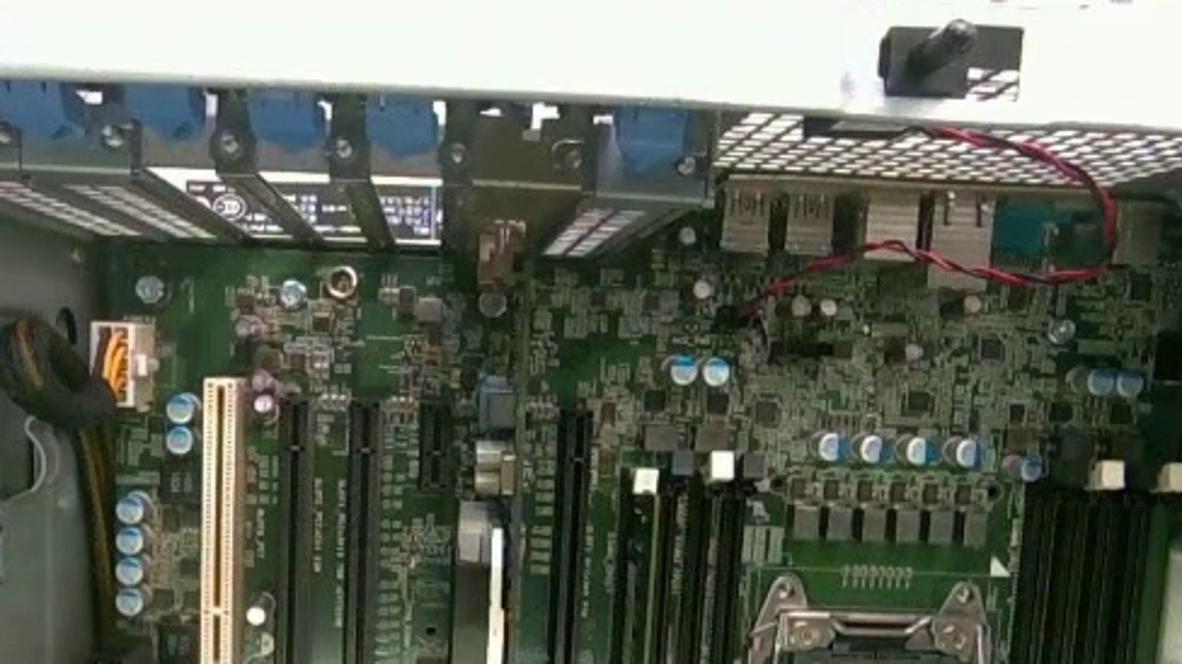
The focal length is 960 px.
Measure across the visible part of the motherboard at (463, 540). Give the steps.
Physical size ≈ 28.2 cm
Edges: (118, 530), (1058, 559)
Size in the image = √((1058 - 118)² + (559 - 530)²) = 940 px
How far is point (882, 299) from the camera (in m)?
0.281
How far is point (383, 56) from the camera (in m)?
0.127
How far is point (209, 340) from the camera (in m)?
0.279
